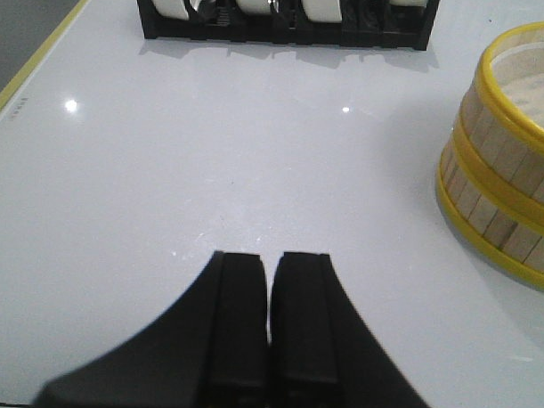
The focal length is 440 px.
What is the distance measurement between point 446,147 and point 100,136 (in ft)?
1.19

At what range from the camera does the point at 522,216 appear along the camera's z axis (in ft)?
1.08

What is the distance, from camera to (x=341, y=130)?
1.598 ft

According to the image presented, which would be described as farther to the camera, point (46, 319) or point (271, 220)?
point (271, 220)

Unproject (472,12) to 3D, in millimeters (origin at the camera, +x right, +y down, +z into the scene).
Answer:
(313, -299, 678)

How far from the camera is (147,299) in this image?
34.8cm

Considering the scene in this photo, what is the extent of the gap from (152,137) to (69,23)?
314 millimetres

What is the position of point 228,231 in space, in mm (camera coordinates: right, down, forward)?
(-39, 24, 390)

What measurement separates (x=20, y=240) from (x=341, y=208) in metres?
0.29

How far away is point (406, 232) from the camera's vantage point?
0.40 meters

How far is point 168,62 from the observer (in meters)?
0.58

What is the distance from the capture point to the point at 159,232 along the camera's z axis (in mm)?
390

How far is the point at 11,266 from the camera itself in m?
0.37

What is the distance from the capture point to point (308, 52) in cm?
60.1

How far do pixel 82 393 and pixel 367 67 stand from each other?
1.886 ft

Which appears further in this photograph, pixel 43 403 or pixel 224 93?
pixel 224 93

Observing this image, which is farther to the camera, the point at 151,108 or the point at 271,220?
the point at 151,108

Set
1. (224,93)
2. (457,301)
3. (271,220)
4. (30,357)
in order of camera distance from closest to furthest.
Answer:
1. (30,357)
2. (457,301)
3. (271,220)
4. (224,93)

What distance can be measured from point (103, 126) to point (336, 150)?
261 mm

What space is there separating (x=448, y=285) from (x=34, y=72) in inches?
21.48

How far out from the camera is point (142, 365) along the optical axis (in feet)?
0.23

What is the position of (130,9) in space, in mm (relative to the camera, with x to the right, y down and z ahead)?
(-222, -306, 678)

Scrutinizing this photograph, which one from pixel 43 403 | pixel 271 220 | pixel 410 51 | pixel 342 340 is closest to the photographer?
pixel 43 403
